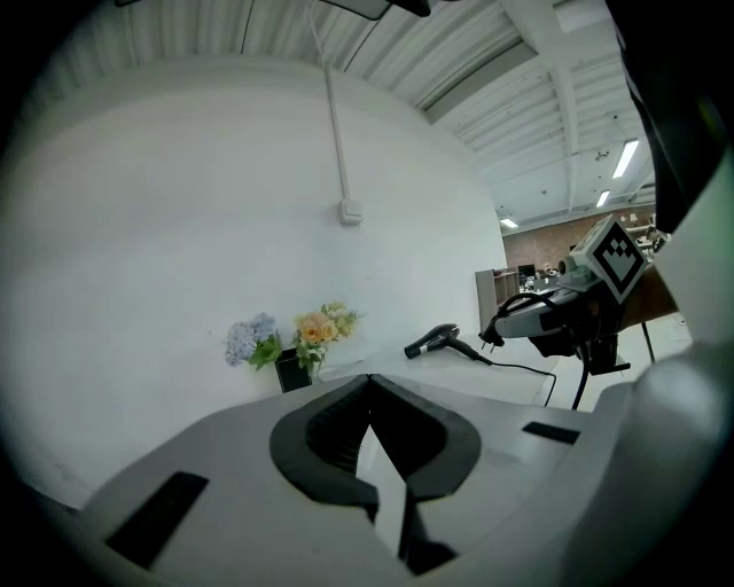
Is the surface at (291, 224) at a shallower depth than the surface at (493, 156)?
Yes.
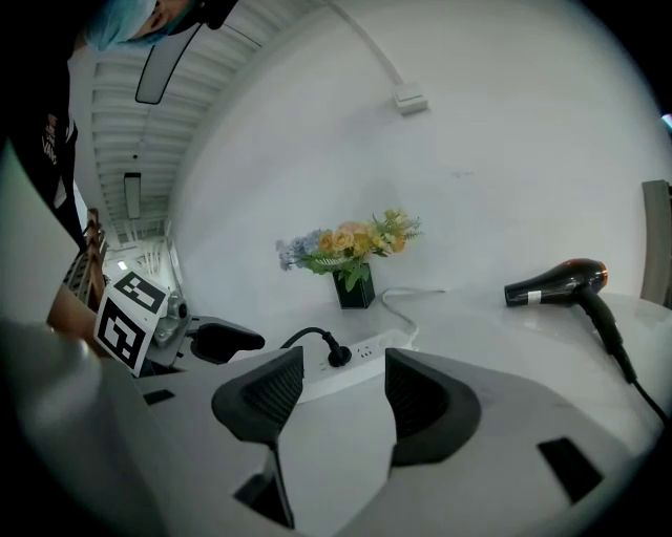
Is the surface at (362, 272) at a shallower depth than the surface at (197, 249)?
Yes.
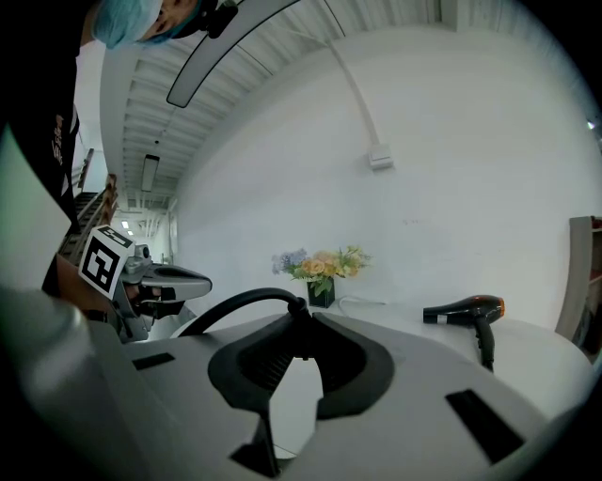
Is the surface at (372, 317) at a shallower depth than the surface at (291, 268)?
Yes.
